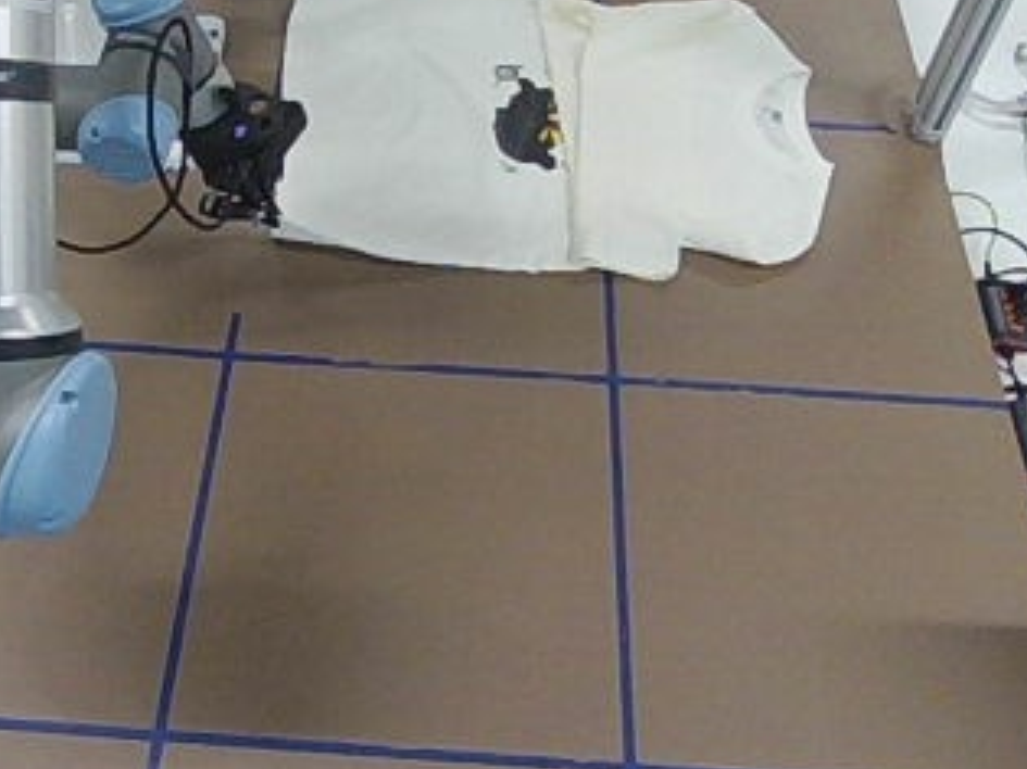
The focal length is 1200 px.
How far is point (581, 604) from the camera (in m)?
1.096
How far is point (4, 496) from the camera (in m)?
0.702
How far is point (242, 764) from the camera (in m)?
1.011
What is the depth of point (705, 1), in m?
1.575
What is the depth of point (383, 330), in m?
1.278
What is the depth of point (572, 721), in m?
1.034
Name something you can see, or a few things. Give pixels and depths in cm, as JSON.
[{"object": "cream long-sleeve cat shirt", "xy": [467, 128], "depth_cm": 145.3}, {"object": "small black relay board", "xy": [1012, 307], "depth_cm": 138.2}]
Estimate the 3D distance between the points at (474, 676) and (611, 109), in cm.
75.0
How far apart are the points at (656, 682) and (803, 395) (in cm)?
36.3
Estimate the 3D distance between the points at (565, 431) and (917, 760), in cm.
42.8
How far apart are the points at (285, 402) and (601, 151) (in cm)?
51.0
